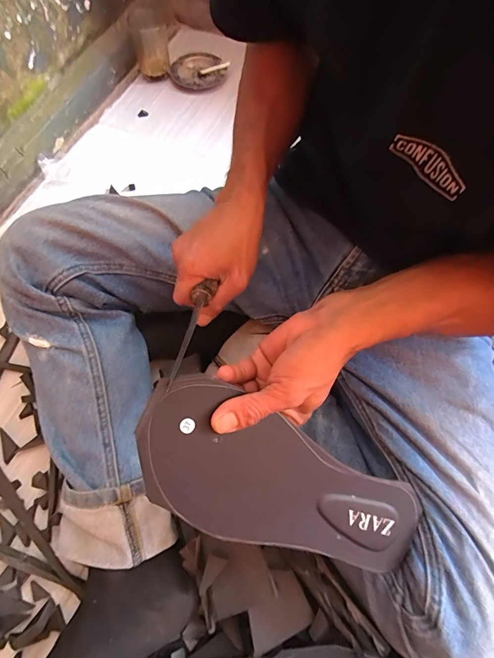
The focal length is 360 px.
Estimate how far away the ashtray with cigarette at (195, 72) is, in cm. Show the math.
Edge pixels: (168, 72), (227, 72)
True size ~ 12.5 cm
Apparent size = 227 - 168 = 59 px
Depth = focal length * true size / apparent size = 360 * 12.5 / 59 = 76.3 cm
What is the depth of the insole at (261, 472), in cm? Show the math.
Edge pixels: (142, 416), (400, 562)
True size ~ 23.2 cm
Apparent size = sqrt((400 - 142)**2 + (562 - 416)**2) = 296 px
Depth = focal length * true size / apparent size = 360 * 23.2 / 296 = 28.2 cm
